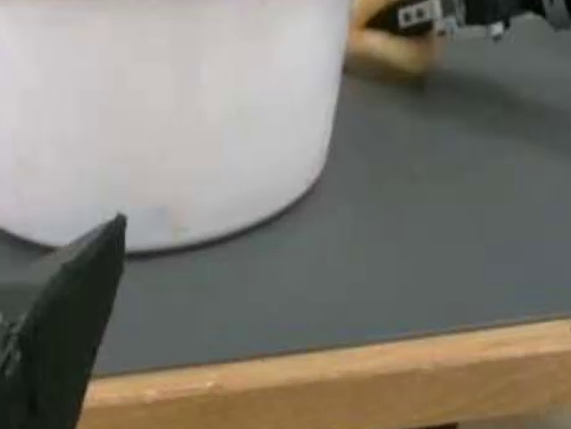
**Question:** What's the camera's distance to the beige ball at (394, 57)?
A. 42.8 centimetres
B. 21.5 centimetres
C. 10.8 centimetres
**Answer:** A

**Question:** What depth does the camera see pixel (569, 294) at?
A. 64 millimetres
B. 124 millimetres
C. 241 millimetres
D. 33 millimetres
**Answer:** C

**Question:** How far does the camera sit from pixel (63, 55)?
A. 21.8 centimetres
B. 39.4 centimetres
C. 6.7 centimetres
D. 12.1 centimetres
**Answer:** A

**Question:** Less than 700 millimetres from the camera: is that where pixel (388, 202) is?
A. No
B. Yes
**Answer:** B

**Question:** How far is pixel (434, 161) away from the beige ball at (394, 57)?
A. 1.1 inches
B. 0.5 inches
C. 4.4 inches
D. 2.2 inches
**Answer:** C

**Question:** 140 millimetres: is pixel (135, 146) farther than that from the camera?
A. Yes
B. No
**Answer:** A

